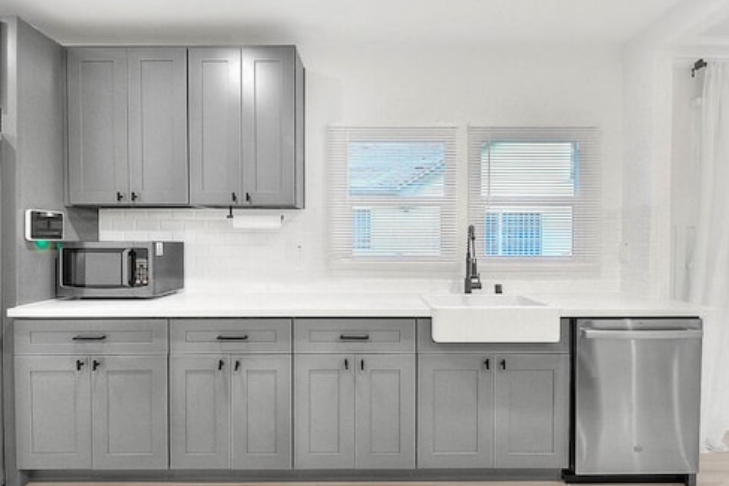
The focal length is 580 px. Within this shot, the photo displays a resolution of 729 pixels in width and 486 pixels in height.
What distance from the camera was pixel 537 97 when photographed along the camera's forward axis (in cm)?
387

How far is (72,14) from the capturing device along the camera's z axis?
3.36 m

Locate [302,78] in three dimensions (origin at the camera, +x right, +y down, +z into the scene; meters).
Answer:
(-0.39, -1.04, 3.71)

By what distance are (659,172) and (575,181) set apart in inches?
20.9

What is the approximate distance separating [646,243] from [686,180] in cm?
64

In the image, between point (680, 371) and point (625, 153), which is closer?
point (680, 371)

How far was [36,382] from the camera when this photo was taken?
3.06 m

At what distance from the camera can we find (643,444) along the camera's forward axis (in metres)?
2.99

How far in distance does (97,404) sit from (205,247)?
1.20m

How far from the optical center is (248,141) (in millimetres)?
3467

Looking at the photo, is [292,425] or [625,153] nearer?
[292,425]

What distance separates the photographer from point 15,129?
308 cm

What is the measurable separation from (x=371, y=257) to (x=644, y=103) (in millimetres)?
1963

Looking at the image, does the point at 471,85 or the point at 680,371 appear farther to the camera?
the point at 471,85

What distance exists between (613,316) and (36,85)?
3.33m

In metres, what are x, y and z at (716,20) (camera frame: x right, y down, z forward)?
(1.92, -1.22, 3.15)

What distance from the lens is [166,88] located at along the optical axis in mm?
3469

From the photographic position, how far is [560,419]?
3048mm

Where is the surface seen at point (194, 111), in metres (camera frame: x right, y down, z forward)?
(-1.00, -0.78, 3.47)

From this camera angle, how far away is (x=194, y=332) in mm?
3071

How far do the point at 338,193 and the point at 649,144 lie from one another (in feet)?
6.43
